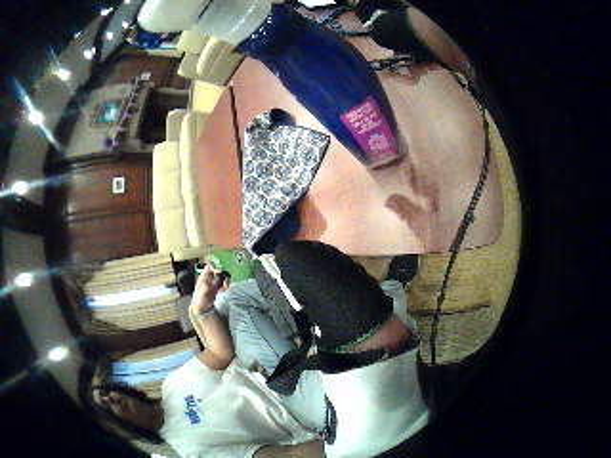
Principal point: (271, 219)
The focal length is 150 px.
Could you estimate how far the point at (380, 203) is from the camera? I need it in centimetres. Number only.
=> 18.9
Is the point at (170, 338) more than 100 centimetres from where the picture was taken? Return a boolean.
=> true
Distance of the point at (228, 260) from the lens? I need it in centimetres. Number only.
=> 93.0
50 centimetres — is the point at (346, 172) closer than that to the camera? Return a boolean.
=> true
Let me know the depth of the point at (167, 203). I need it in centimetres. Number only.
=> 164.1
